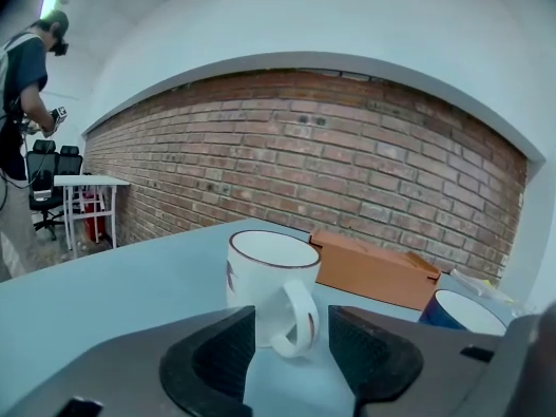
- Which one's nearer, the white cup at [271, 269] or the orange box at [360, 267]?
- The white cup, by the look of it.
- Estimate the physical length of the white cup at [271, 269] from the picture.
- around 10.6 centimeters
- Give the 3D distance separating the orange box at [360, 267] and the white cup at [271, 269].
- Roughly 18.8 centimeters in a straight line.
